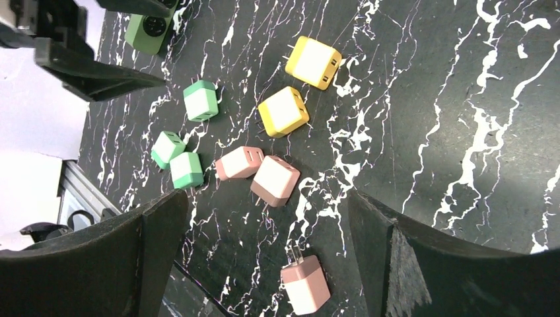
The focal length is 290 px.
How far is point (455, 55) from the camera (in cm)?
24.0
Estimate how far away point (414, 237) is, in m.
0.082
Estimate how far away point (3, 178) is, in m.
0.608
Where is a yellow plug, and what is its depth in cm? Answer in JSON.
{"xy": [314, 61], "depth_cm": 28.6}
